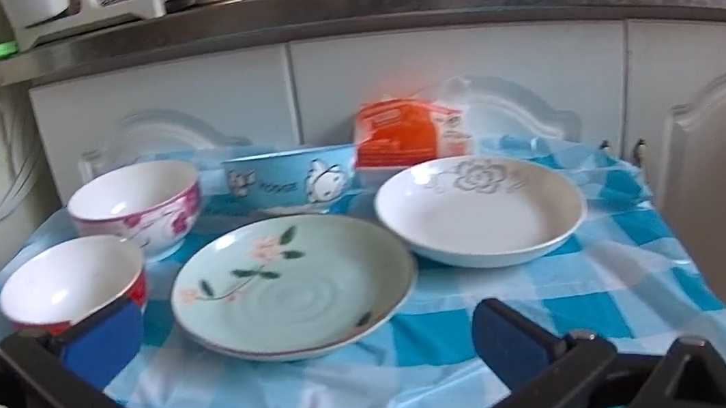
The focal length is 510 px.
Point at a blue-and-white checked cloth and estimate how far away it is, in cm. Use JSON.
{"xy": [552, 306], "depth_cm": 31.6}
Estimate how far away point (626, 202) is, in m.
0.399
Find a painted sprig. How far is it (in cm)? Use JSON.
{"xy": [266, 252], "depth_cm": 41.1}
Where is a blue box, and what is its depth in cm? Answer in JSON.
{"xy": [288, 179], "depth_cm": 40.1}
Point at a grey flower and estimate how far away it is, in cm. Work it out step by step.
Position in the image: (480, 175)
Edges: (456, 173), (506, 179)
Size in pixels = √((506 − 456)² + (179 − 173)²) = 50 px
Real size ≈ 5.0 cm
Distance from the camera = focal length × real size ÷ size in pixels = 510 × 5.0 ÷ 50 = 51.0 cm
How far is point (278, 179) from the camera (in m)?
0.402
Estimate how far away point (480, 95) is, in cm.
55.8
